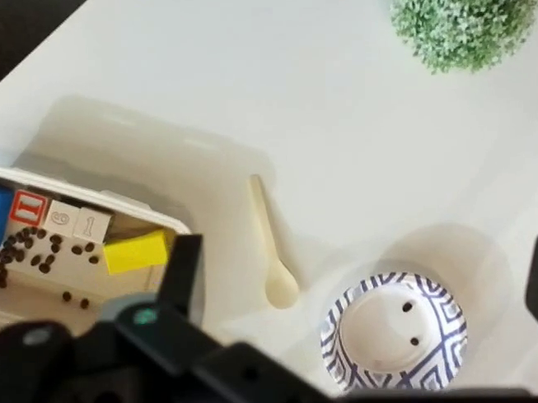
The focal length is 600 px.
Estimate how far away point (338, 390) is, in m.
0.676
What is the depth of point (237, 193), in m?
0.632
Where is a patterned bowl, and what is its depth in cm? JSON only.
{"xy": [395, 322], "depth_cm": 65.1}
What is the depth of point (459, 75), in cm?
60.6
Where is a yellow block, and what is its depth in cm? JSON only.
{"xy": [131, 254], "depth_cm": 60.8}
